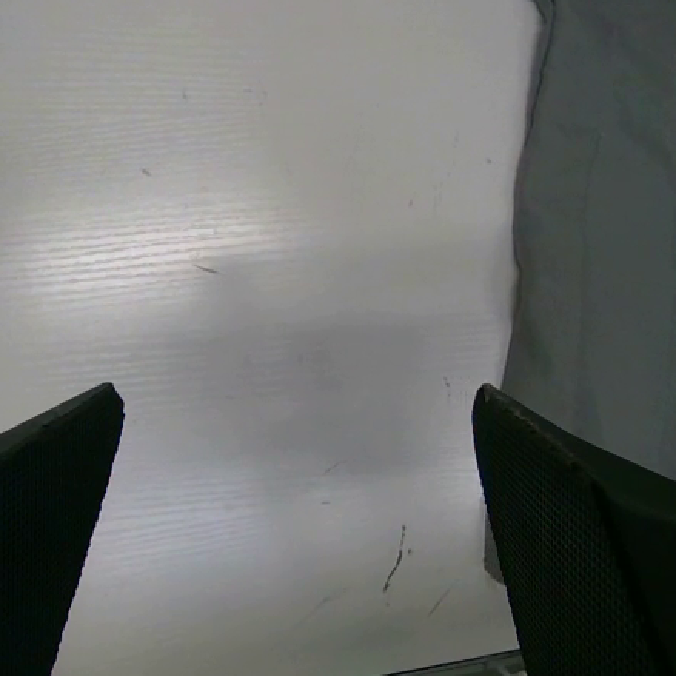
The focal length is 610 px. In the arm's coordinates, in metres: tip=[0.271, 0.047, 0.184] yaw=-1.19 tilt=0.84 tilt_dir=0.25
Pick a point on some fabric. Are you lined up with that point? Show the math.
Fabric: pixel (661, 331)
Going straight down, the gripper lands at: (261, 341)
Offset right in the picture ≈ 0.224 m
Offset up in the picture ≈ 0.006 m
Picture right, in the arm's axes = (cos(yaw), sin(yaw)) = (cos(-1.19), sin(-1.19)) = (0.372, -0.928)
Picture up, in the arm's axes = (-sin(yaw), cos(yaw)) = (0.928, 0.372)
Move = offset right × picture right + offset up × picture up = 0.224 × (0.372, -0.928) + 0.006 × (0.928, 0.372) = (0.089, -0.206) m
Target = tip + move = (0.271, 0.047) + (0.089, -0.206) = (0.360, -0.159) m
Distance to move = √(0.089² + (-0.206)²) = 0.224 m
Lined up (within 0.02 m)? 0.224 ≥ 0.02, so no
